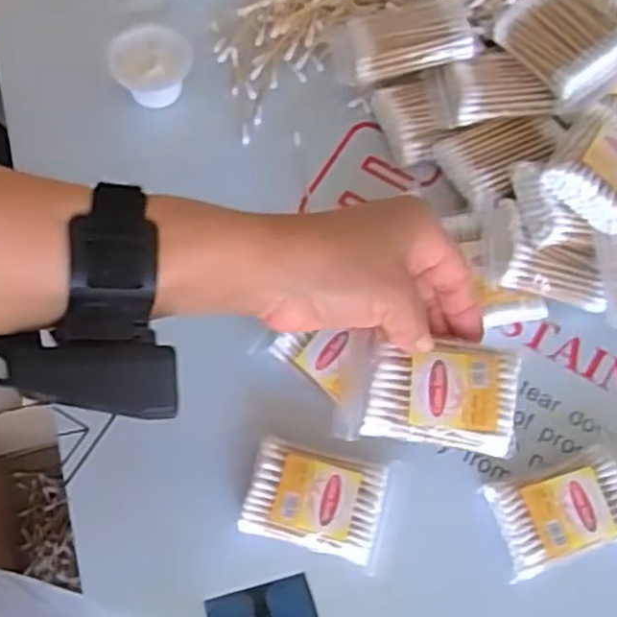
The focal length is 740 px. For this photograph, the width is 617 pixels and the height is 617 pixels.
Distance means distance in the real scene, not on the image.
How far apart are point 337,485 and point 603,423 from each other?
170 mm

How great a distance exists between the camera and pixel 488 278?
1.485 ft

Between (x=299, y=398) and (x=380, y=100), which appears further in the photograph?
(x=380, y=100)

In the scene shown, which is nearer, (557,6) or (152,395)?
(152,395)

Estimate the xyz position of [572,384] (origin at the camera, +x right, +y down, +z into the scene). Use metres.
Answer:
(0.161, 0.048, 0.459)

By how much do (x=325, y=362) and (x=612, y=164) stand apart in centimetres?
20.1

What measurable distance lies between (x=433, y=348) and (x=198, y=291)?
0.13 metres

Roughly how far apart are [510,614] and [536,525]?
5.4cm

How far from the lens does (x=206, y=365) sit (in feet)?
1.45

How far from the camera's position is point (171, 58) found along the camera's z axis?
50.6 centimetres

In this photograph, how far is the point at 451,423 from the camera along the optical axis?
1.204 feet

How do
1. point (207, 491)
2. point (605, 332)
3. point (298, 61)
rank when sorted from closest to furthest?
point (207, 491)
point (605, 332)
point (298, 61)

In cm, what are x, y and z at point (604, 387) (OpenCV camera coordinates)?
(18.1, 4.9, 45.9)

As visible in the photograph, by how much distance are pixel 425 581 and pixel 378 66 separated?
0.32 m

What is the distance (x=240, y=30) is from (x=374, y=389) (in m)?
0.30

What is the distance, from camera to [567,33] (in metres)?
0.48

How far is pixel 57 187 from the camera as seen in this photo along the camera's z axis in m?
0.30

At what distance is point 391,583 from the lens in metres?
0.41

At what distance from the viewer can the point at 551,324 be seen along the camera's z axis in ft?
1.55

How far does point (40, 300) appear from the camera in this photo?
29.8cm

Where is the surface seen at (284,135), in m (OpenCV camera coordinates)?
(-0.017, -0.114, 0.517)

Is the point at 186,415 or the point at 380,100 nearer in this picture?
the point at 186,415

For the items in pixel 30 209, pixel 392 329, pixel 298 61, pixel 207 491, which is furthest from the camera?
pixel 298 61
